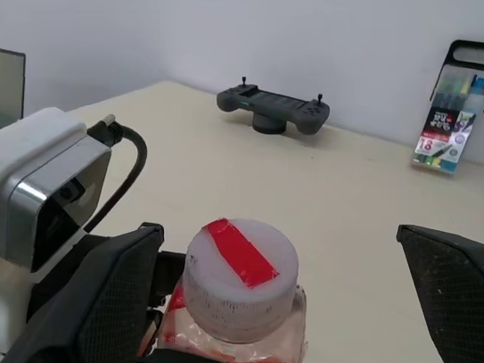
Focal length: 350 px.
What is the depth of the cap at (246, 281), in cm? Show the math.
Real size ≈ 3.7 cm
Opposite edges: (183, 281), (296, 281)
Apparent size = 296 − 183 = 113 px
Distance from the camera = focal length × real size / apparent size = 350 × 3.7 / 113 = 11.5 cm
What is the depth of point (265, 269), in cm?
10.9
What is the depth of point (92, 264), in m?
0.072
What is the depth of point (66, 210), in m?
0.130
